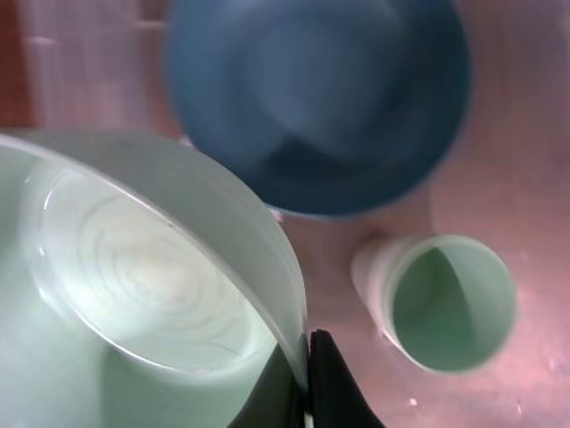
1. Pixel (417, 383) and pixel (64, 41): distance? [centimeters]
Looks like 41 cm.
2. How much distance separates the camera from pixel (369, 372)? [centimeters]
It's 34 cm away.
3. Pixel (550, 408) to pixel (369, 372), how far? [centimeters]
Close to 19 cm.
4. Please report how much more distance separates the camera from pixel (550, 408) than from pixel (428, 108). [centimeters]
8 cm.
5. What distance separates pixel (64, 41) from the camera? [centimeters]
About 31 cm from the camera.
